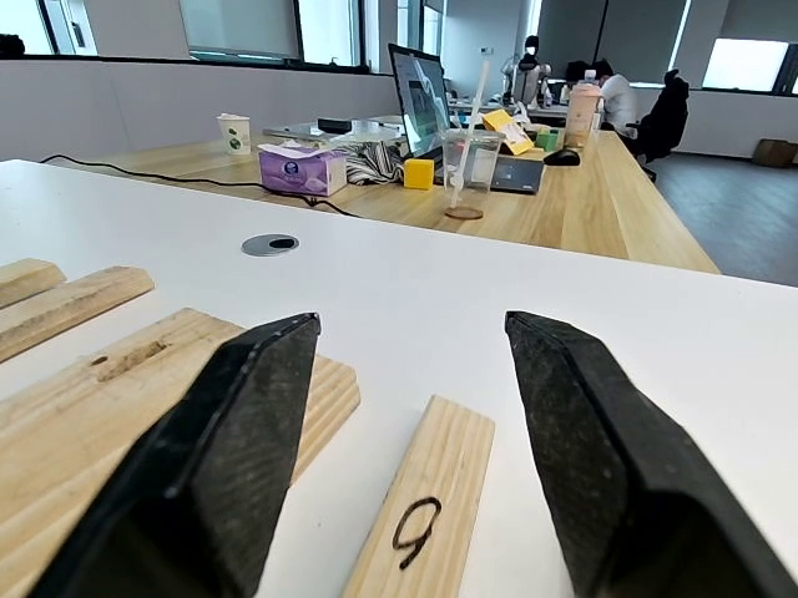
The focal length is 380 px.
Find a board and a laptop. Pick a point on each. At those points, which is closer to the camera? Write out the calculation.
Board: at (428, 513), depth ≈ 15.2 cm
Laptop: at (422, 130), depth ≈ 85.8 cm
Depths: 15.2 < 85.8
Answer: board
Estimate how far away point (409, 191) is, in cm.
73.8
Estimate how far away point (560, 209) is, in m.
0.660
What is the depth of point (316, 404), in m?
0.190
